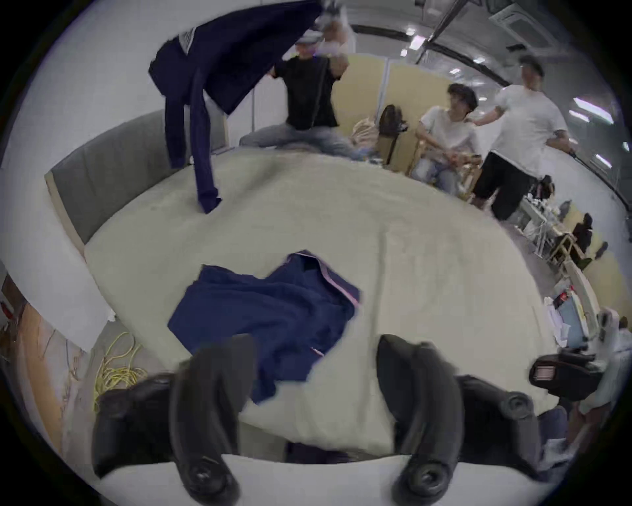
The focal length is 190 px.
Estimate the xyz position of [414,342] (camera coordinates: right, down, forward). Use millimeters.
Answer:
(191, 173, 306)

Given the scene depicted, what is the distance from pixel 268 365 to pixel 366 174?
924 millimetres

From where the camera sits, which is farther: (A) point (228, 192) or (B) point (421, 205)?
(B) point (421, 205)

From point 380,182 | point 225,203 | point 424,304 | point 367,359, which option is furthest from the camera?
point 380,182

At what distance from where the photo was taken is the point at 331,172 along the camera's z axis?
2.759ft

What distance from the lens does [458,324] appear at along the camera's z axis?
1.089ft

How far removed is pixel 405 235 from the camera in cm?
53.8

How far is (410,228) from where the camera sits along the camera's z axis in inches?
22.49

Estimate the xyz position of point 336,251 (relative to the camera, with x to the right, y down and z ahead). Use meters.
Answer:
(0.050, -0.006, 0.460)

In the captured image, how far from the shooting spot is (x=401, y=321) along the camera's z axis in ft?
1.109

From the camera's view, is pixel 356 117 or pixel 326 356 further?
pixel 356 117

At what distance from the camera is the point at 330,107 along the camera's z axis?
1054mm

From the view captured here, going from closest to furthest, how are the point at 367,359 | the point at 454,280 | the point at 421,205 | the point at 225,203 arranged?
the point at 367,359 < the point at 454,280 < the point at 225,203 < the point at 421,205

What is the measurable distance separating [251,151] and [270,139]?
21.2 centimetres

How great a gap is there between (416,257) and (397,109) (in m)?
1.571

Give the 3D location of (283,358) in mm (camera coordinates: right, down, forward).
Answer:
(-51, 160, 256)

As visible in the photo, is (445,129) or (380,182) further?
(445,129)

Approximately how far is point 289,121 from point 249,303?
1.374 meters

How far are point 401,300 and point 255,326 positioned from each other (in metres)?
0.299

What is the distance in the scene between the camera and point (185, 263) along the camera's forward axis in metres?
0.385

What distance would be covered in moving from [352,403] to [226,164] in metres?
1.100

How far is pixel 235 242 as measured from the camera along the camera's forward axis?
1.481ft

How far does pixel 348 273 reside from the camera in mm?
415
